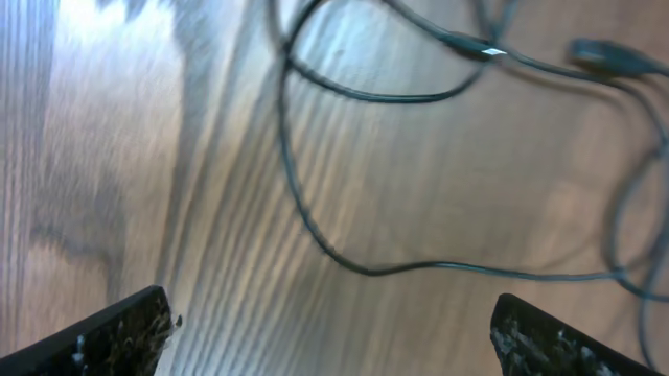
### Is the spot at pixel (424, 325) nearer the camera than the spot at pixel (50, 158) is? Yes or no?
No

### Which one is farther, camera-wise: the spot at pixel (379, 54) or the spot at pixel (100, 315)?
spot at pixel (379, 54)

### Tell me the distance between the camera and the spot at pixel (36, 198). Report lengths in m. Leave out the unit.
0.160

